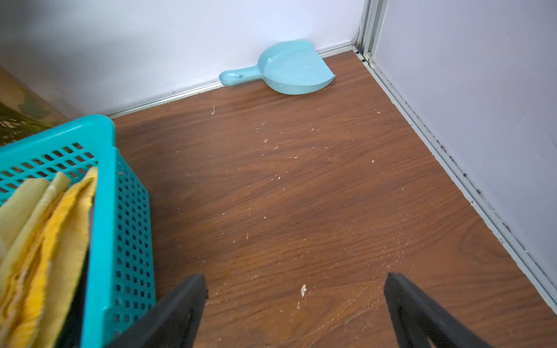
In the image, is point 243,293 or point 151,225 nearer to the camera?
point 243,293

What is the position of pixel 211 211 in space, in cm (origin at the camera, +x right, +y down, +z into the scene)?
(-9.7, 4.8, 26.7)

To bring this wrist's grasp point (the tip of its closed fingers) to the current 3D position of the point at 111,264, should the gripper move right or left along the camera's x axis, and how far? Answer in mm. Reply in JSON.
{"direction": "left", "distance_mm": 123}

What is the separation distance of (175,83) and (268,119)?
224 millimetres

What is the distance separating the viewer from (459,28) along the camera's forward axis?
10.57 inches

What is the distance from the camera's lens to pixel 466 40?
0.868ft

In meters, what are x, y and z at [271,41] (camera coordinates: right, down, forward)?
(-0.023, -0.249, 0.393)

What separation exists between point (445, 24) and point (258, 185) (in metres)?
0.351

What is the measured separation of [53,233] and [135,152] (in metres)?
0.207

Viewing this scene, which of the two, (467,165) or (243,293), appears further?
(467,165)

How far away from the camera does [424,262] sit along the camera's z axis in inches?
8.54

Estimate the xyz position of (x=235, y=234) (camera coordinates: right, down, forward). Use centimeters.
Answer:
(-5.9, 7.2, 25.0)

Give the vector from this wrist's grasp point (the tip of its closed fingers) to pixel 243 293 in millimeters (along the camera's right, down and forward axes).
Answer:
(-44, 73, 122)

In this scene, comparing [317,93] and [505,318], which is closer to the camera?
[505,318]

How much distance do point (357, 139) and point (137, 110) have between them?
42.4 cm

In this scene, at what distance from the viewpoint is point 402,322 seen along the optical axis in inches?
3.20

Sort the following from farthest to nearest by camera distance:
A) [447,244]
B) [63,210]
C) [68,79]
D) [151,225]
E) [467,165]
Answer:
[68,79] → [467,165] → [151,225] → [447,244] → [63,210]

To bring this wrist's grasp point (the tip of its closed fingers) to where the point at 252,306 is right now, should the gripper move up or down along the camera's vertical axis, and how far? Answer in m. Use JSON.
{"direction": "down", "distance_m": 0.082}

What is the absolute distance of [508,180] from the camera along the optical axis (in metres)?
0.249

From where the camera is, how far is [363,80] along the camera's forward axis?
378 mm

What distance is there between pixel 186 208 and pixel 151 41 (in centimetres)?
28.4

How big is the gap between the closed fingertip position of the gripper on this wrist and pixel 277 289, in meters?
0.139

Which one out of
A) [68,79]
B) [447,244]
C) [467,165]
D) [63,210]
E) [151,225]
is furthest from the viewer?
[68,79]

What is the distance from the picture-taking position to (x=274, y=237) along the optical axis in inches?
9.60

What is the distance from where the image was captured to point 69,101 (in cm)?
37.4

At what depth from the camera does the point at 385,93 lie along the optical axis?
13.99 inches

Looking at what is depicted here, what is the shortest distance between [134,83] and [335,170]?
413mm
